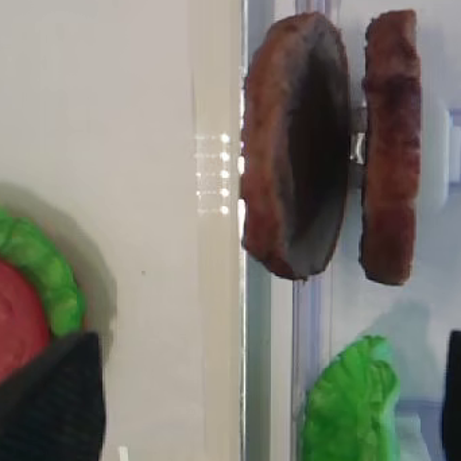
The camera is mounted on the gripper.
L/R offset to the lettuce seen at (349, 448) from the tips? A rough figure will do. Answer: 3 cm right.
What forward distance along the gripper's pointing direction separates the fingertips from the lettuce seen at (349, 448)? A rough figure will do. Answer: 13 cm.
How far should I advance the hand so its fingertips are level with the outer patty seen at (295, 132)? A rough figure will do. Answer: 9 cm.
What vertical correction in the tool frame aligns the tool tip with the lettuce seen at (349, 448)? A rough figure will do. Answer: 12 cm down.
